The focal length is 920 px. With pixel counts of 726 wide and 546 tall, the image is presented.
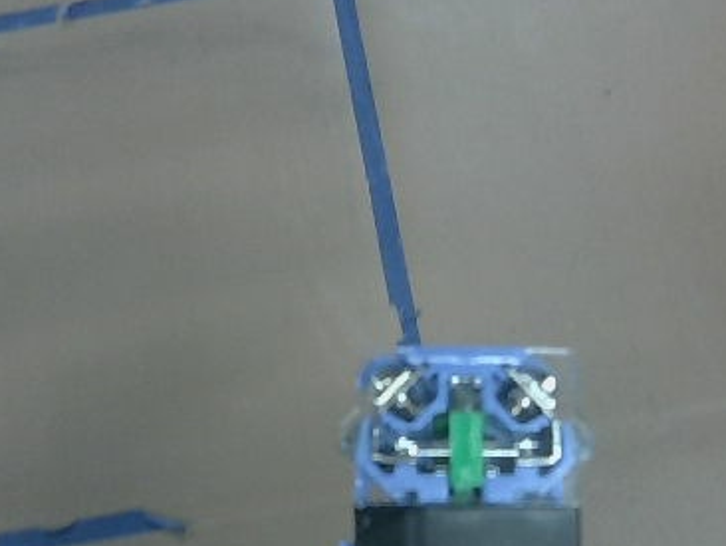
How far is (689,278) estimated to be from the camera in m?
0.387

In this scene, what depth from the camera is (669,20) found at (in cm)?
43.5

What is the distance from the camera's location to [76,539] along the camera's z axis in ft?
1.181

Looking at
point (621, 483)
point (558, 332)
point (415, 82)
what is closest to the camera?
point (621, 483)

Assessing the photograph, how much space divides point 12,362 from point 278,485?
126mm

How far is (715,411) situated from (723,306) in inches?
1.80

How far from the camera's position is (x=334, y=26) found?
44.3cm

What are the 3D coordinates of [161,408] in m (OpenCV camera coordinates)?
(-0.083, 0.056, 0.379)

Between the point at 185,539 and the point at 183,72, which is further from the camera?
the point at 183,72

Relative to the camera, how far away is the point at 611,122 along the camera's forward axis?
417 millimetres

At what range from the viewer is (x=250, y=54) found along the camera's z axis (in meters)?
0.440

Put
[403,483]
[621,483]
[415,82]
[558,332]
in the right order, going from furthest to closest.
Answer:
1. [415,82]
2. [558,332]
3. [621,483]
4. [403,483]

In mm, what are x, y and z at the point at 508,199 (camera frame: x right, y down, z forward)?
(64, -32, 405)

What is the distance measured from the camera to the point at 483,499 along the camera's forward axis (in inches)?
5.44

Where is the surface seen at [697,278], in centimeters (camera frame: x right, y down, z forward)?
(14.1, 0.3, 38.7)

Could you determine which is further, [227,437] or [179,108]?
[179,108]

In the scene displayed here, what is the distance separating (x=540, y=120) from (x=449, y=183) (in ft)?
0.170

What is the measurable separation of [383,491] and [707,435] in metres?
0.260

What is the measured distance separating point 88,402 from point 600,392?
211 millimetres

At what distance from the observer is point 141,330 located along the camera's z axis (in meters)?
0.392

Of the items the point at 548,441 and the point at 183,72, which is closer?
the point at 548,441

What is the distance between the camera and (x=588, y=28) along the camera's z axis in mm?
435

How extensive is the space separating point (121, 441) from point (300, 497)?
3.05 inches
